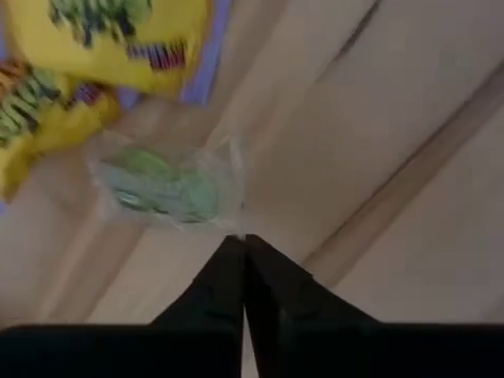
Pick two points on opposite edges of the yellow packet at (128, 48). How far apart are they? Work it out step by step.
Real span ≈ 6.2 cm
Edge pixels: (17, 48), (201, 48)
Apparent span = 201 − 17 = 184 px
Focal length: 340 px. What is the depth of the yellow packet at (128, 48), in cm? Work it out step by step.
Depth = focal length × real span ÷ apparent span = 340 × 6.2 ÷ 184 = 11.5 cm
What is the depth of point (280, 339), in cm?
6.5
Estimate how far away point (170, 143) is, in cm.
12.3
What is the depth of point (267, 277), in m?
0.075
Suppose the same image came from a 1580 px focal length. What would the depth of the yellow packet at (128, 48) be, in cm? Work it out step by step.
Depth = focal length × real span ÷ apparent span = 1580 × 6.2 ÷ 184 = 53.2 cm
